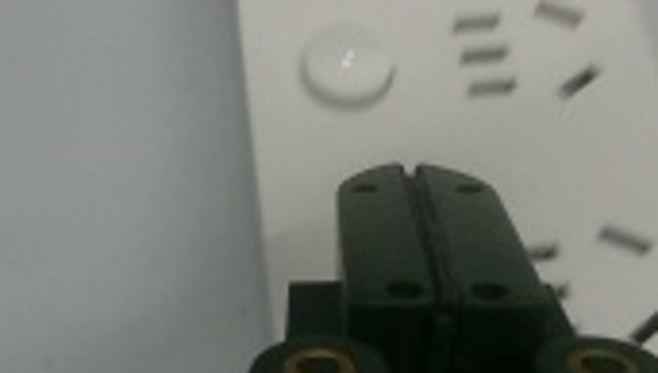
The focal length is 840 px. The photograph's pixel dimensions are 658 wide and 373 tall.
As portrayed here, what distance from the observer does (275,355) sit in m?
0.077

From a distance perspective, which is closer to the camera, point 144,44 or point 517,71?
point 517,71

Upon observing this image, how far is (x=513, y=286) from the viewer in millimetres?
83

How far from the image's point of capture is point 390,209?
100mm

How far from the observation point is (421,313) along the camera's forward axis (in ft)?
0.265

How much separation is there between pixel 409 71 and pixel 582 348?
71 mm

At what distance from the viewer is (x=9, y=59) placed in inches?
7.00

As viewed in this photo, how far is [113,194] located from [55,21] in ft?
0.147

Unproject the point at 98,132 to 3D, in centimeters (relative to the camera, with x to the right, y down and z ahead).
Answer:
(-4.6, -1.0, 16.9)

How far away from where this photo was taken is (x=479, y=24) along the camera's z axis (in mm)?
144

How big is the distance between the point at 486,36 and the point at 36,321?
0.093 m

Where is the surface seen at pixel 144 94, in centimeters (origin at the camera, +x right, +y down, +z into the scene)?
(-3.7, -1.8, 17.3)

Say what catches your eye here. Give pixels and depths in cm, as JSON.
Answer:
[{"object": "white power strip", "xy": [440, 48], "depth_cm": 14.2}]

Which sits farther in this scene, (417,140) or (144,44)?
(144,44)

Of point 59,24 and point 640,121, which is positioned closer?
point 640,121

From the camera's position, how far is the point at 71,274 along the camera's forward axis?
0.504ft

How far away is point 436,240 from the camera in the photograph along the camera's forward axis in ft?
0.308
